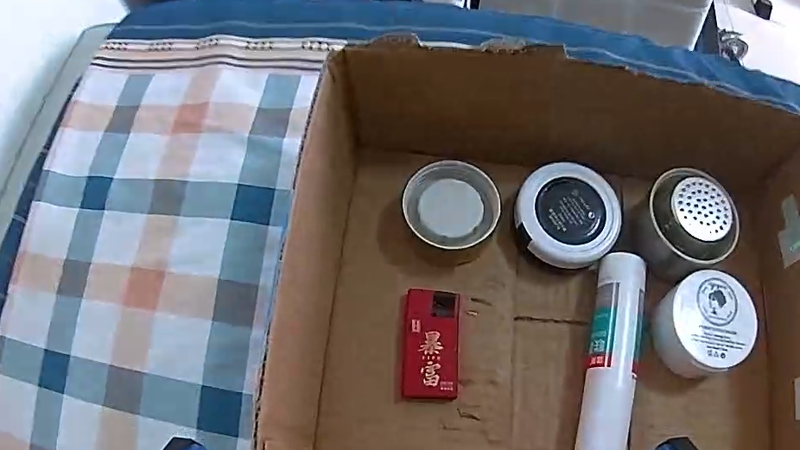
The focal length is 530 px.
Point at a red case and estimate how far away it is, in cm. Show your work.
Position in the image: (432, 313)
Edges: (428, 398), (431, 290)
Size in pixels = sqrt((431 - 428)**2 + (398 - 290)**2) = 108 px
Real size ~ 6.8 cm
Depth = focal length * real size / size in pixels = 530 * 6.8 / 108 = 33.4 cm
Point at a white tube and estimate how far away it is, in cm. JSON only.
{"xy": [609, 379], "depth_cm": 30.5}
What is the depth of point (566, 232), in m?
0.339
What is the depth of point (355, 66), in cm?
30.1
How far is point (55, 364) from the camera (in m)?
0.322
